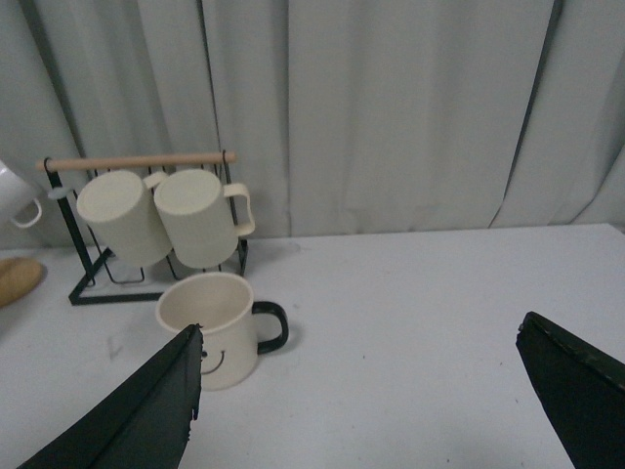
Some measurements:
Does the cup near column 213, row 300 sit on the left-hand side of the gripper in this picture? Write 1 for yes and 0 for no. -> 1
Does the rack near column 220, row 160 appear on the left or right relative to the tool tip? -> left
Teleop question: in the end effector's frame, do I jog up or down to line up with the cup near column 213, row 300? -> down
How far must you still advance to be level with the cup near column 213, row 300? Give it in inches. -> 10.2 in
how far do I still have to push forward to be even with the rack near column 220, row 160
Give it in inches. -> 15.3 in
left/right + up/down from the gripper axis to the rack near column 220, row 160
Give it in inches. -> left by 4.9 in, down by 3.4 in
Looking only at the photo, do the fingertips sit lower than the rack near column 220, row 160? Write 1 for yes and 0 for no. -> 1
